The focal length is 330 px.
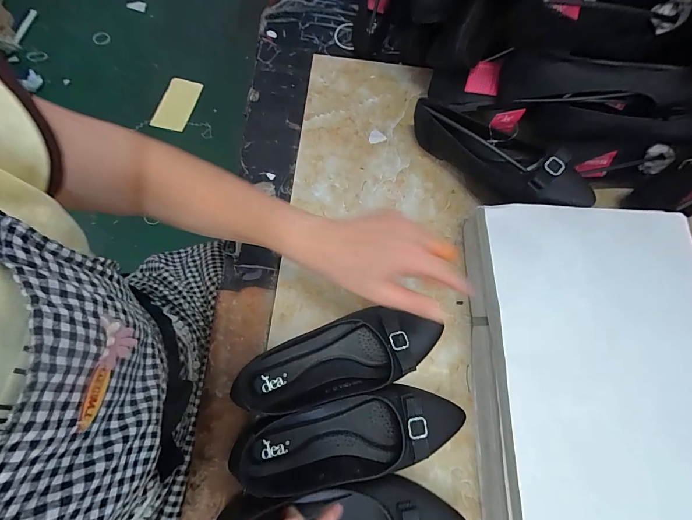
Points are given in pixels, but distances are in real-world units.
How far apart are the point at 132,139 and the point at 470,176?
41.6 centimetres

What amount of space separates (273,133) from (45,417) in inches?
18.07

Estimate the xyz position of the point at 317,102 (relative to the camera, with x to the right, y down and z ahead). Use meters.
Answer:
(-0.047, -0.258, 0.550)

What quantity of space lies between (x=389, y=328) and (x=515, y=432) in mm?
167

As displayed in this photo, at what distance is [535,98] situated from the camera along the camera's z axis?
0.465 meters

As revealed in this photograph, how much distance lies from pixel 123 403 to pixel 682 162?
2.388 feet

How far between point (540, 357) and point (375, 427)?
0.200 metres

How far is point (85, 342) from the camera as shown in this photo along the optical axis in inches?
8.50

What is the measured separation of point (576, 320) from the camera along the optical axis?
37.6cm

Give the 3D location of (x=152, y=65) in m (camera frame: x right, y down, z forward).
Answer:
(-0.932, -0.937, 1.615)

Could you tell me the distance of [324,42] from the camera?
60.8cm

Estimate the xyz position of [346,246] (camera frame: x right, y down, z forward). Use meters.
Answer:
(0.000, -0.011, 0.288)

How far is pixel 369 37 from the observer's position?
1.943ft

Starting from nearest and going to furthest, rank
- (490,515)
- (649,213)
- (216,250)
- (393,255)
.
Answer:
(393,255)
(490,515)
(649,213)
(216,250)

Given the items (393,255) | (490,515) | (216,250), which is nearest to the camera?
(393,255)

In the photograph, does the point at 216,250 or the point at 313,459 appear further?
the point at 216,250

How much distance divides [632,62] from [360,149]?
35.3 cm

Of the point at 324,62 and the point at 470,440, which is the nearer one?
the point at 470,440

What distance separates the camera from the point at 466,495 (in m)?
0.378

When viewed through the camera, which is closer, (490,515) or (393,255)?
(393,255)

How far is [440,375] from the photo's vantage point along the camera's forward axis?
0.418m

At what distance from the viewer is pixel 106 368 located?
0.235 meters

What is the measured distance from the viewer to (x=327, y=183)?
0.497 m
